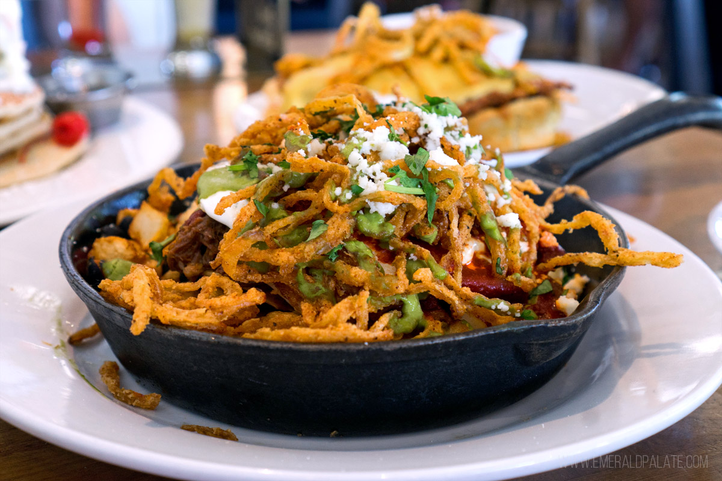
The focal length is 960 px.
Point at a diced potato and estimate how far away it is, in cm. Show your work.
Pixel: (117, 249)
Edges: (91, 248), (147, 254)
Apparent size = sqrt((147 - 91)^2 + (254 - 248)^2) = 56 px
Actual size ≈ 1.8 cm
Distance = focal length * actual size / apparent size = 960 * 1.8 / 56 = 30.9 cm
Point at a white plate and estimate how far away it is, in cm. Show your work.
Pixel: (574, 118)
Edges: (234, 118), (664, 94)
Apparent size = sqrt((664 - 234)^2 + (118 - 94)^2) = 431 px
Actual size ≈ 28.2 cm
Distance = focal length * actual size / apparent size = 960 * 28.2 / 431 = 62.8 cm
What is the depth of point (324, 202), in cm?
26.9
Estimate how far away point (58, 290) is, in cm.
33.6
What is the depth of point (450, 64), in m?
0.56
